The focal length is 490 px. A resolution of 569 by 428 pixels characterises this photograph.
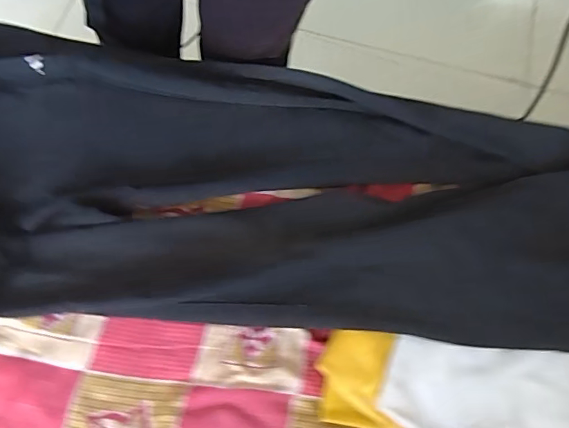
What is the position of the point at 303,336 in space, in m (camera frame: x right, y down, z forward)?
(0.015, 0.121, 0.483)

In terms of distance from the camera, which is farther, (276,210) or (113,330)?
(276,210)

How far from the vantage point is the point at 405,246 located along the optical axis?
49.2 centimetres

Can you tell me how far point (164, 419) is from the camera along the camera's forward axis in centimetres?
43.7

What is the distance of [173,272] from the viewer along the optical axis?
44.9 cm

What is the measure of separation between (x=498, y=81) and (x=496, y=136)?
3.053 feet

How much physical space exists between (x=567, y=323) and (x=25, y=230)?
52.3 centimetres

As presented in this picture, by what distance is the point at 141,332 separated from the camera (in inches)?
18.31

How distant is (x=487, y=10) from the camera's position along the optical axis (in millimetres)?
1535

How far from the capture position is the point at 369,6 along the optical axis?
5.566 feet

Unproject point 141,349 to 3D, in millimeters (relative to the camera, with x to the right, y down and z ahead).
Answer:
(-141, 132, 459)

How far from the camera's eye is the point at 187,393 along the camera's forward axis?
1.467 ft

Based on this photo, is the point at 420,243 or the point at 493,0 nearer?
the point at 420,243

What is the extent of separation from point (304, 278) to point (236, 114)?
8.65 inches

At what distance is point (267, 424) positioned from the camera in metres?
0.452

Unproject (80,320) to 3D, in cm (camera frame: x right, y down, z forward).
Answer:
(-20.5, 10.6, 46.2)

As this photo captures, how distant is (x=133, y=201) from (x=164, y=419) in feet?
0.699

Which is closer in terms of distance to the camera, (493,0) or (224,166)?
(224,166)

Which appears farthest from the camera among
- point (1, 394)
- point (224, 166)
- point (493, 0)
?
point (493, 0)

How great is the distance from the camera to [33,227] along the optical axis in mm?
475

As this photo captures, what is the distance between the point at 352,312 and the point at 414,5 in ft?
4.752

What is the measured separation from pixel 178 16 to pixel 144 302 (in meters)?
0.435

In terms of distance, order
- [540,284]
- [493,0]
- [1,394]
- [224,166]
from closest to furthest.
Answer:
[1,394], [540,284], [224,166], [493,0]
